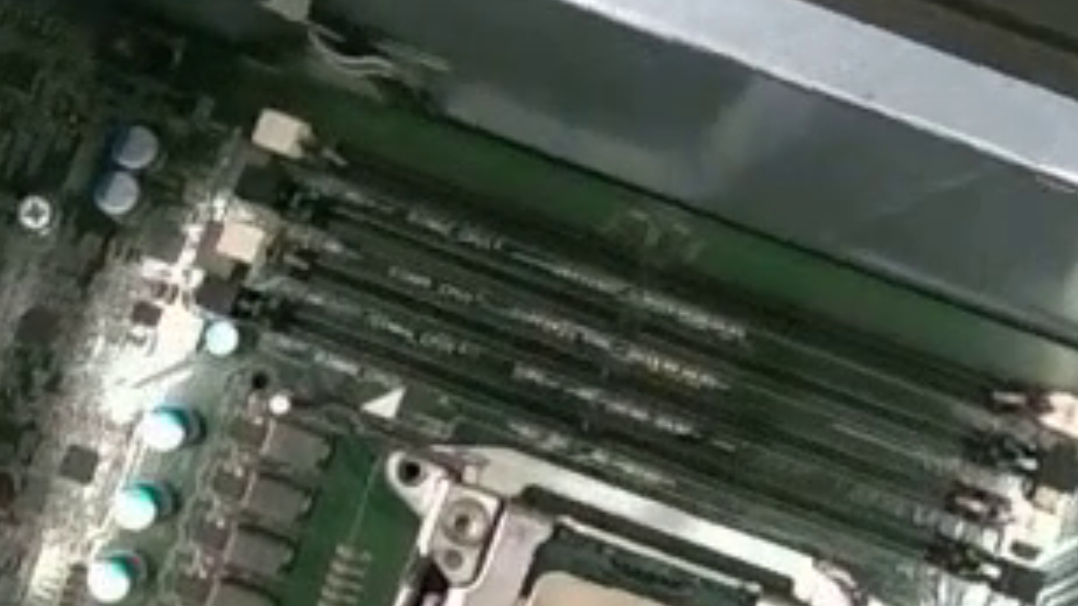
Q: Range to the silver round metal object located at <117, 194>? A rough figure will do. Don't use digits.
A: Twenty-five centimetres
